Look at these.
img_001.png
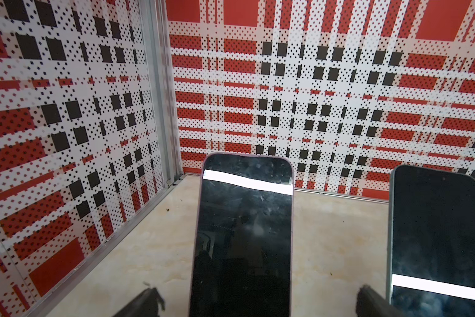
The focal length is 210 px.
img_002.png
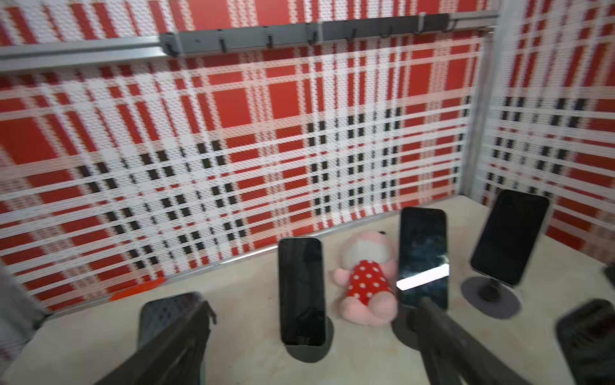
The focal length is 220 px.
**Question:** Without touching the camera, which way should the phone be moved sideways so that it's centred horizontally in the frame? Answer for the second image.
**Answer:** Left

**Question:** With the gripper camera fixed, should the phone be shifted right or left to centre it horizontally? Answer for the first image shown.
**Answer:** Left

